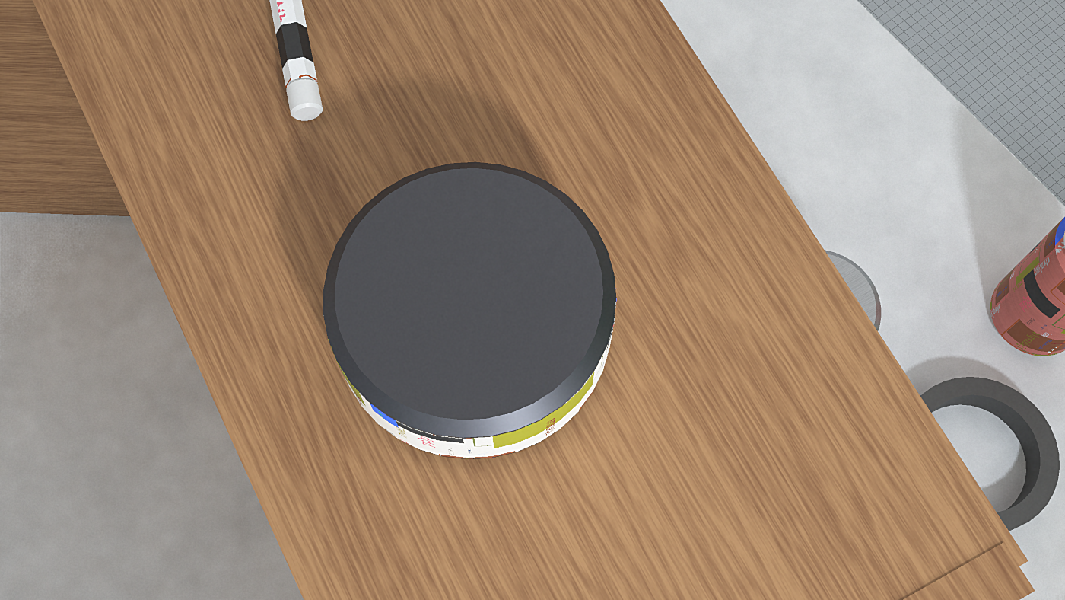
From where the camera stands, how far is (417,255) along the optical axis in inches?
14.09

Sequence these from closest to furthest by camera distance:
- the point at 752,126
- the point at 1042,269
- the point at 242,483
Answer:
the point at 1042,269, the point at 242,483, the point at 752,126

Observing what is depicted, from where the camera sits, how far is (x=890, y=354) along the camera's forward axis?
38.4cm

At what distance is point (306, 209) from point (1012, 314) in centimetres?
55.6

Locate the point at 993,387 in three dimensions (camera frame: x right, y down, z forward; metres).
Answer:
(0.296, 0.057, 0.796)

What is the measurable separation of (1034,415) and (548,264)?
0.542 m

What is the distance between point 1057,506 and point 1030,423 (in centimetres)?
5.8

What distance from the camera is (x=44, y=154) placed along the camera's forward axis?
0.774 meters

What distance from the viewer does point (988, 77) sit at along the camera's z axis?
6.067 ft

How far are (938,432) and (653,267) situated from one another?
3.96 inches

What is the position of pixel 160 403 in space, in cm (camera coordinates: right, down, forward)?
(-24.6, 6.8, 81.7)

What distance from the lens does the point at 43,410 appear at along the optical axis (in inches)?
32.11

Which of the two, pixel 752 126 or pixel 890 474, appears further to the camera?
pixel 752 126

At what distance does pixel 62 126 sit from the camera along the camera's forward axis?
2.418ft

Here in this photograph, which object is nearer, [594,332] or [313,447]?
[594,332]

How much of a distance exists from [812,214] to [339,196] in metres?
0.529

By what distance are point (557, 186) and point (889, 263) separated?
506 millimetres

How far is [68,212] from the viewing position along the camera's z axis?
858 mm

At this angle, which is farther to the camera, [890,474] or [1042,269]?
[1042,269]

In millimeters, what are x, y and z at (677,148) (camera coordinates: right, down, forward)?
(48, -50, 409)

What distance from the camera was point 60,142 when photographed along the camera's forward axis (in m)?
0.757

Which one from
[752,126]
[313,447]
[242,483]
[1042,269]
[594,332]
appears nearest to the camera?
[594,332]

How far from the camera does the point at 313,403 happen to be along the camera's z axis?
0.379m
